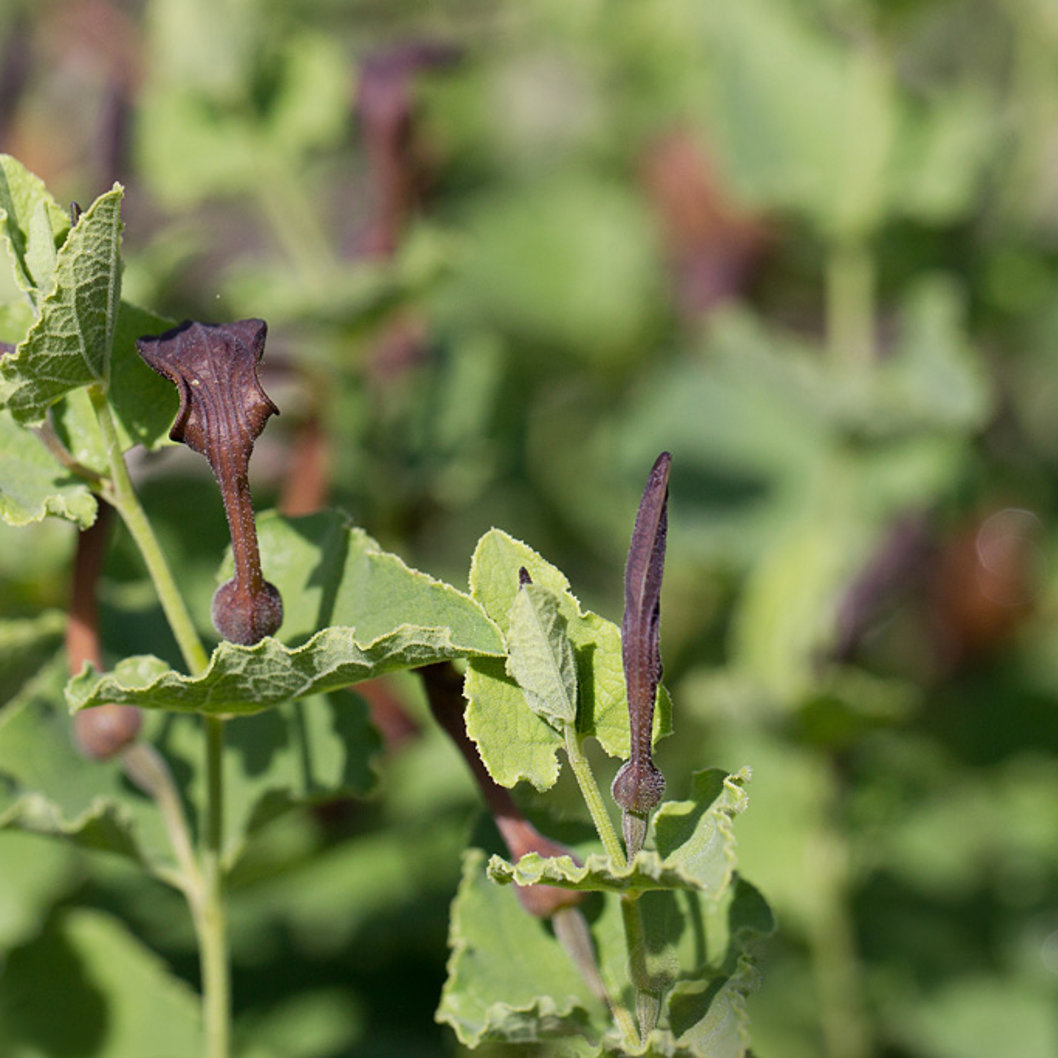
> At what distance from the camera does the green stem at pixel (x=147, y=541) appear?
21.9 cm
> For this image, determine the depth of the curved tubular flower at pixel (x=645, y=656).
19.9 cm
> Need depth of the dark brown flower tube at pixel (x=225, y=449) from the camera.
20.6 cm
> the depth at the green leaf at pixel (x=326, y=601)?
22.6 cm
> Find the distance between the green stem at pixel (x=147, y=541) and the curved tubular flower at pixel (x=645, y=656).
4.9 cm
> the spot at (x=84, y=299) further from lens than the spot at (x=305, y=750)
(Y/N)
N
